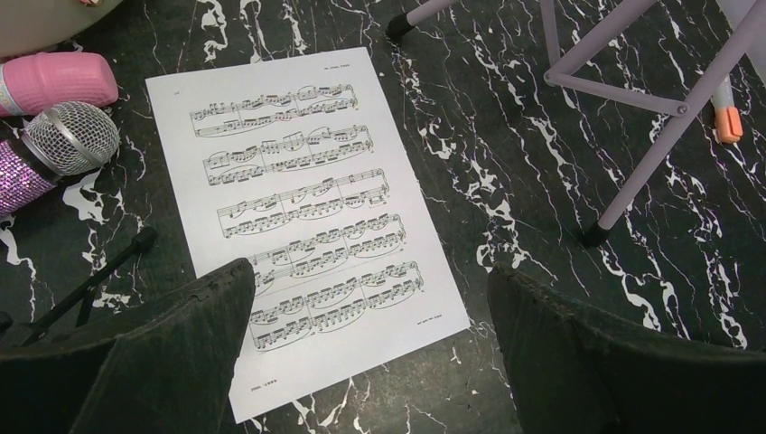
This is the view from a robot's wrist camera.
If the white page should be pushed toward the pink microphone at (46, 79), do the fingers go on its right or left side in the camera image? right
Trimming the picture strip by strip from its top, does the pink microphone at (46, 79) survive longer than the white page? no
Camera's view: is leftward or rightward the way to push the purple microphone at (68, 145) so it ends up touching the white page? rightward
Which way should the gripper drift, right or left, to bump into the purple microphone at (68, 145)? left
